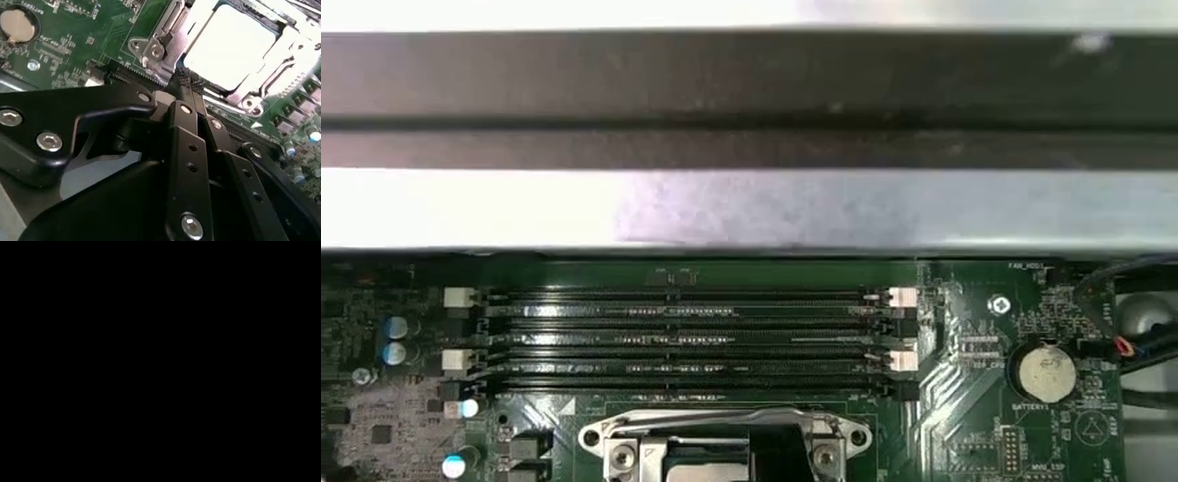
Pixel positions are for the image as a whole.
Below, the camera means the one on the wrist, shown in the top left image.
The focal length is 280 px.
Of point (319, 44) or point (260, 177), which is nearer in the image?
point (260, 177)

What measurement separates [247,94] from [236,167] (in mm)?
100

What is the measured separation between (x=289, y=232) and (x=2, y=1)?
0.183m

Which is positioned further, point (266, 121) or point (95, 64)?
point (266, 121)

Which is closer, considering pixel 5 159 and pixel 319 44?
pixel 5 159

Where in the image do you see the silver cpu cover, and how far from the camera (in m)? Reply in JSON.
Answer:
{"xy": [164, 20], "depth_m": 0.155}

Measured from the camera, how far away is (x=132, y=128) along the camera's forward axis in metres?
0.107

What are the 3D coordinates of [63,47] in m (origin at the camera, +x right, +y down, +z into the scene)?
(-0.061, -0.046, 0.174)

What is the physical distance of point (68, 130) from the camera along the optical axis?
0.078 meters

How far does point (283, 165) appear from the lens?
0.678 feet

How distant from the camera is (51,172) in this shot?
69 millimetres

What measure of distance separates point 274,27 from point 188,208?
0.127 meters

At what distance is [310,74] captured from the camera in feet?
0.573

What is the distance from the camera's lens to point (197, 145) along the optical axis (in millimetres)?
95

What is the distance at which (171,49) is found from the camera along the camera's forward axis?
0.534 ft

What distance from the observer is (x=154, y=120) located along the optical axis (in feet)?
0.366

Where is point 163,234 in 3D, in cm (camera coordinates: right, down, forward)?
(0.1, 2.5, 6.1)
